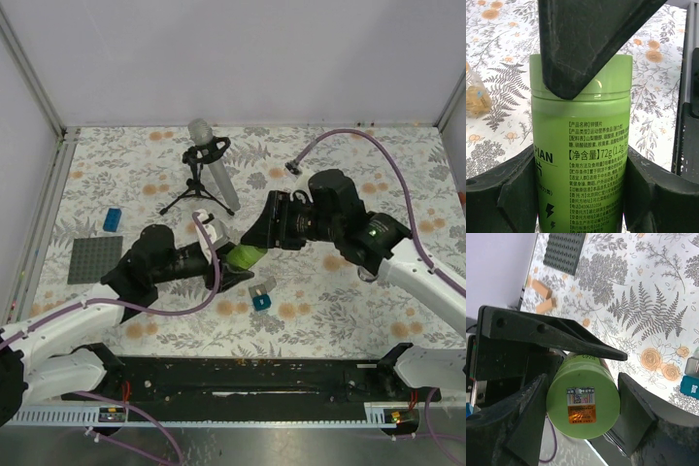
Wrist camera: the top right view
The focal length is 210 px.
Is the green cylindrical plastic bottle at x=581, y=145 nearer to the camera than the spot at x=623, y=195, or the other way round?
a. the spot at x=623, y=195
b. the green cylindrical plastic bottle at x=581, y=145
b
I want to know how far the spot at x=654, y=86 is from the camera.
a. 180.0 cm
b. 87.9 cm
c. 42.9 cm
c
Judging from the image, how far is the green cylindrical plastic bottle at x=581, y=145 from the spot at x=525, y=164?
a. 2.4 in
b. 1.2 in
b
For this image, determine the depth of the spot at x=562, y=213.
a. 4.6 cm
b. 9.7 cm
b
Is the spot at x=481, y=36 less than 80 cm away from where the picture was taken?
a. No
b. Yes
b
